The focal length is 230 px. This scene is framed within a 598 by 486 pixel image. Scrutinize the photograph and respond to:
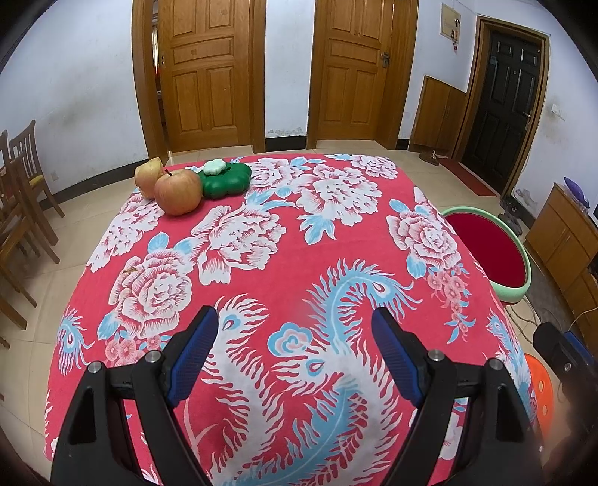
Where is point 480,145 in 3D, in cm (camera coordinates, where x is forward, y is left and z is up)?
(184.3, -215.7, 119.4)

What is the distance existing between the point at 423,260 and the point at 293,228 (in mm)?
170

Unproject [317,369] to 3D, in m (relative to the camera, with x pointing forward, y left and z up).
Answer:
(0.166, -0.017, -0.098)

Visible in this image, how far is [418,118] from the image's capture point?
1850mm

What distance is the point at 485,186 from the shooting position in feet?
5.929

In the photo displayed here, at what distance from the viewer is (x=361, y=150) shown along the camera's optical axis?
6.452ft

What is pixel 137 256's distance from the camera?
0.242 meters

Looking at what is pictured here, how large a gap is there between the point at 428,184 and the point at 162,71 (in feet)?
8.011

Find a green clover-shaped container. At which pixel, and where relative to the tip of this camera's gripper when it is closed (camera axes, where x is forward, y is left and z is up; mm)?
(226,180), offset (197, 105, 136)

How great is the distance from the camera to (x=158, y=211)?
31.0 cm

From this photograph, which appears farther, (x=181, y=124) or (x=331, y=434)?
(x=181, y=124)

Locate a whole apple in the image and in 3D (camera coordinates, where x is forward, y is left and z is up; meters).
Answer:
(178,191), at (0.265, 0.154, 0.072)

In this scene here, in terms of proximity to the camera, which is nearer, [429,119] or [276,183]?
[276,183]

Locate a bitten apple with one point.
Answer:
(148, 181)

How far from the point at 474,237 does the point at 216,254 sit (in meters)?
0.531

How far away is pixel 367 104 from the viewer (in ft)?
6.265

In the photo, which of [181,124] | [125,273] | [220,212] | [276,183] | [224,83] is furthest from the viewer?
[181,124]

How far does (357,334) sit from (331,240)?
0.399 feet

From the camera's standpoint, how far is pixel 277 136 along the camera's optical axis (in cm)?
174.0

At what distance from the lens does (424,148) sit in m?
2.133
